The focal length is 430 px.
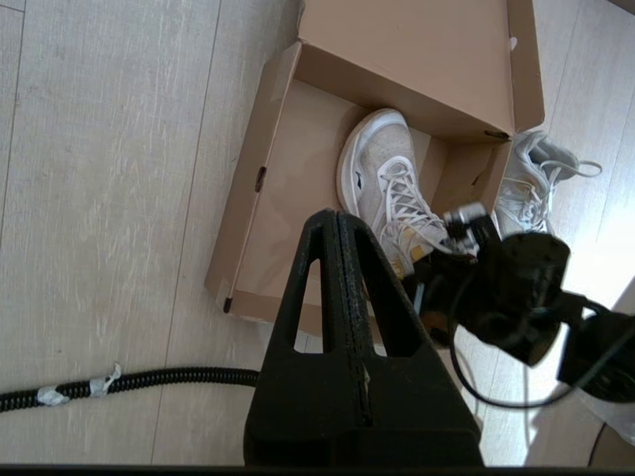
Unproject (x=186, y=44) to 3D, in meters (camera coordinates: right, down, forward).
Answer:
(-0.162, -0.237, 0.525)

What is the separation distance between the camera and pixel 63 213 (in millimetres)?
497

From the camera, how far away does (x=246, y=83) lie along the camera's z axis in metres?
0.564

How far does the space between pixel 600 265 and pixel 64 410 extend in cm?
100.9

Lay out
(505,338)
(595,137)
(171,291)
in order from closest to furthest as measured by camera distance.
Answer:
1. (505,338)
2. (171,291)
3. (595,137)

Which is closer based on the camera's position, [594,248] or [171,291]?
[171,291]

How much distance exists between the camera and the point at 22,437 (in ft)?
1.673

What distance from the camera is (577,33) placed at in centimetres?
79.8

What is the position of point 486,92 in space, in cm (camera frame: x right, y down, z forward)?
(22.6, -19.6, 59.5)

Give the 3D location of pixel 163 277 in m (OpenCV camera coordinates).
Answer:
(-0.204, 0.053, 0.557)

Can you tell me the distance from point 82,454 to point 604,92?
3.513ft

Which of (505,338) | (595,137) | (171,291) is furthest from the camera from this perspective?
(595,137)

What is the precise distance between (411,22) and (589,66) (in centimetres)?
48.3

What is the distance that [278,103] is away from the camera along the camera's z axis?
18.18 inches

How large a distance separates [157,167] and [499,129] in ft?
1.481

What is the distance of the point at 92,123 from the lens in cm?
49.6

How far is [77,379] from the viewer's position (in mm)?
529

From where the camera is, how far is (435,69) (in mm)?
555

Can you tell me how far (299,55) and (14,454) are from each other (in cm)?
58.0

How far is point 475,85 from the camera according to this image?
23.09 inches

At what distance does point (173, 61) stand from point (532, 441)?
97.0 cm

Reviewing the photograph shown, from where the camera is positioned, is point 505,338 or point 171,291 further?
point 171,291

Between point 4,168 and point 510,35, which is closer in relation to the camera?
point 4,168
